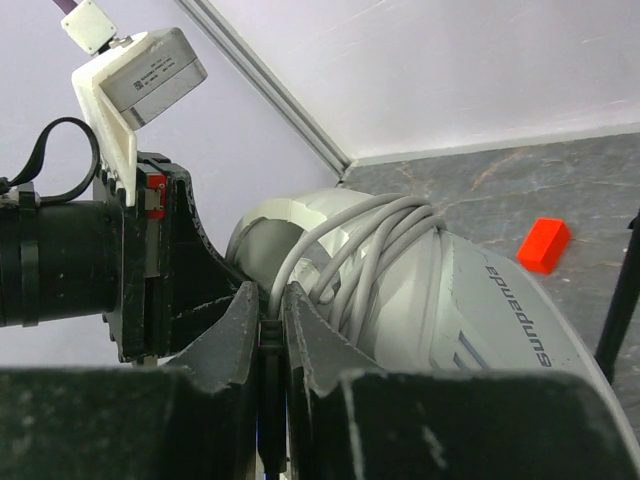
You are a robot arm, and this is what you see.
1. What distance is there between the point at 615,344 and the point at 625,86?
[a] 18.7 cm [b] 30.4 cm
b
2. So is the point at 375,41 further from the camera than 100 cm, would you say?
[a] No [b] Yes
a
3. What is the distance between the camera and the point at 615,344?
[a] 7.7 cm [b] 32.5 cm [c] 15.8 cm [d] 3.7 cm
b
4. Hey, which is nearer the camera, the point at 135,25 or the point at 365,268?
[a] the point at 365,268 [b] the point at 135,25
a
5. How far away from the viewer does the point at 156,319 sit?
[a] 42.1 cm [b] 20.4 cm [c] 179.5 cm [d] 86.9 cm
b
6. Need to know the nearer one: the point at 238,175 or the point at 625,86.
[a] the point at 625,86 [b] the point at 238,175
a
